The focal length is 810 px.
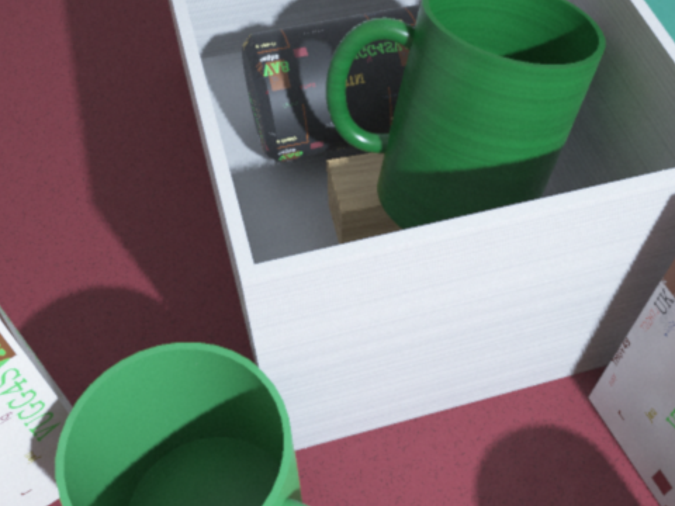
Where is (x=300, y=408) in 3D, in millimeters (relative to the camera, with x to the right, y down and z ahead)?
(-17, 72, 374)

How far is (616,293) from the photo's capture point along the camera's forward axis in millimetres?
365

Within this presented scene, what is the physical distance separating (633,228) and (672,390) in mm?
83

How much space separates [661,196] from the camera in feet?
0.994

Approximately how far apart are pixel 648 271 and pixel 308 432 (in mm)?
179

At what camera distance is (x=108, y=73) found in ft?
1.867

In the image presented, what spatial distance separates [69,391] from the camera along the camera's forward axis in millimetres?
436

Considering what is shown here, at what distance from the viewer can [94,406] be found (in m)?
0.330

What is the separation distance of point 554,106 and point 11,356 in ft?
0.803

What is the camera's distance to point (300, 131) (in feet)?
1.546

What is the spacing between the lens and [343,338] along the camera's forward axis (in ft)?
1.075

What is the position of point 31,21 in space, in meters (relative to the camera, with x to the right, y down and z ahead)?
(-0.223, -0.169, 0.599)

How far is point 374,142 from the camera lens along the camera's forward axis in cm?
41.7

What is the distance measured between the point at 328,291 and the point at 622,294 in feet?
0.505

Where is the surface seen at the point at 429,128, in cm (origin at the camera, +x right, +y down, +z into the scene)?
(4.3, -5.8, 37.2)

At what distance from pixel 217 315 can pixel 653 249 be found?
0.787 feet

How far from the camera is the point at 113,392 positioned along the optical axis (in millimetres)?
337
